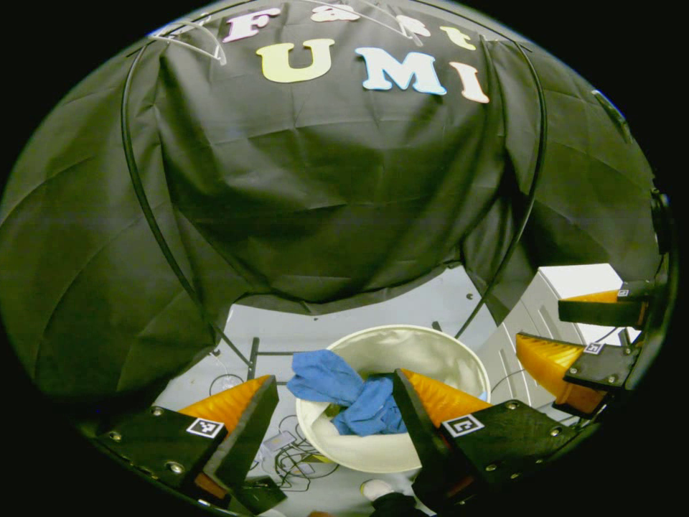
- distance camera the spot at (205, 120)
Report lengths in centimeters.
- I'd estimate 60 cm.
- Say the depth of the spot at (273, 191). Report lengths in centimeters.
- The camera is 78 cm from the spot at (273, 191).
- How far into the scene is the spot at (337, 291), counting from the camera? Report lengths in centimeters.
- Depth: 115 cm.
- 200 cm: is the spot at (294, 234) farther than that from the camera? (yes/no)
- no
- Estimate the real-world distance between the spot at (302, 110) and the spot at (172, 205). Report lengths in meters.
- Somewhere around 0.68 m.
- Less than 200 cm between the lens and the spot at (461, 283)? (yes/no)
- yes
